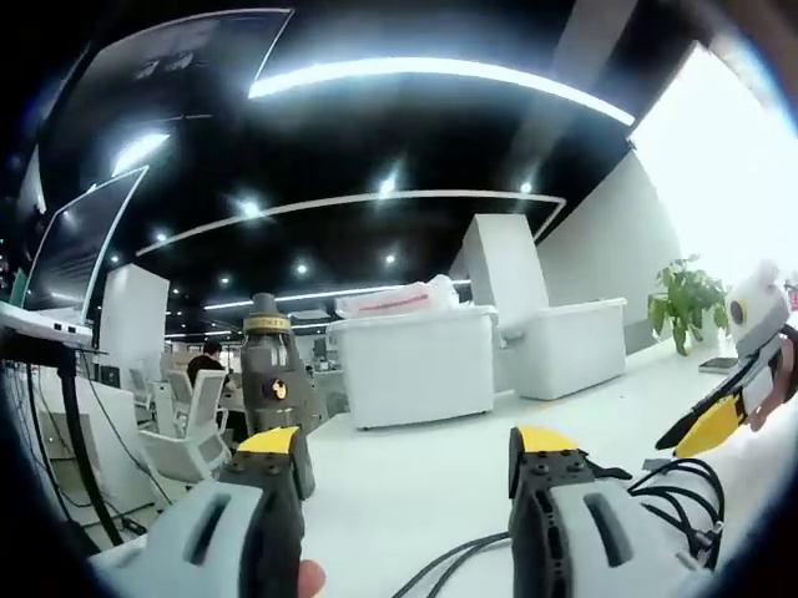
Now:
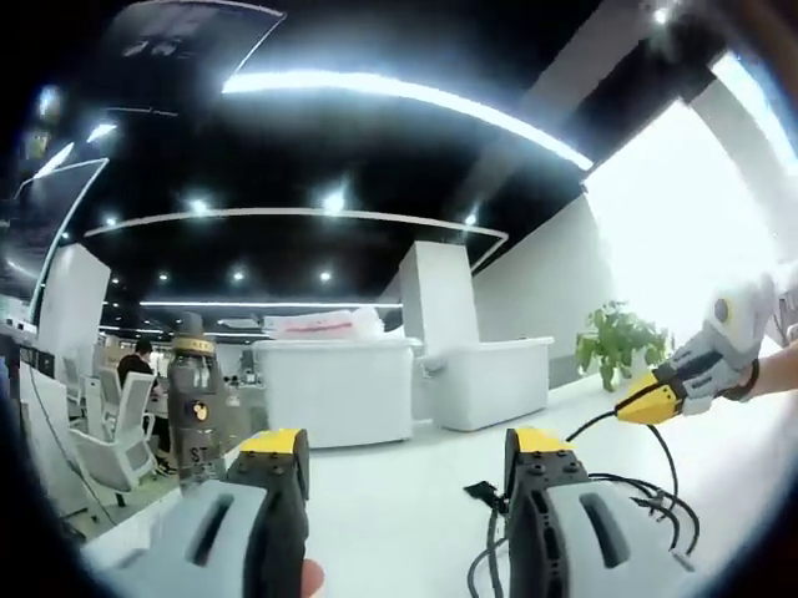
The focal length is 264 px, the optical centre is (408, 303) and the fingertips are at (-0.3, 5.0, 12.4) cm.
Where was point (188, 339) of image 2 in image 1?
[262, 318]
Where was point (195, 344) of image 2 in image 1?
[269, 322]
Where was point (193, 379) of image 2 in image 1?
[270, 358]
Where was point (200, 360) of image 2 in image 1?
[276, 338]
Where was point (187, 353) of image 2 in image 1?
[262, 332]
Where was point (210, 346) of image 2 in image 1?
[285, 324]
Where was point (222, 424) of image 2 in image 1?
[303, 402]
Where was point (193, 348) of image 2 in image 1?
[268, 326]
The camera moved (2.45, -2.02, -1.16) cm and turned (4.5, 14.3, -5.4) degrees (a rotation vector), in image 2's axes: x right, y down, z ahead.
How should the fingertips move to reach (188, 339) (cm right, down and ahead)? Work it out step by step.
Same point in image 1: (262, 318)
Lens distortion: too large to triangulate
Depth by eye ~ 21.9 cm
Right of the camera ~ -24.8 cm
Down from the camera ~ 4.1 cm
Offset = (right, down, depth) - fingertips = (-24.8, 4.1, 21.9) - (-0.3, 5.0, 12.4) = (-24.5, -0.9, 9.5) cm
If I closed now, would that point be between the fingertips? no
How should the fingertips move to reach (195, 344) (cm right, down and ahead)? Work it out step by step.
Same point in image 1: (269, 322)
Lens distortion: too large to triangulate
Depth by eye ~ 22.4 cm
Right of the camera ~ -24.2 cm
Down from the camera ~ 4.7 cm
Offset = (right, down, depth) - fingertips = (-24.2, 4.7, 22.4) - (-0.3, 5.0, 12.4) = (-23.9, -0.3, 10.0) cm
If I closed now, would that point be between the fingertips? no
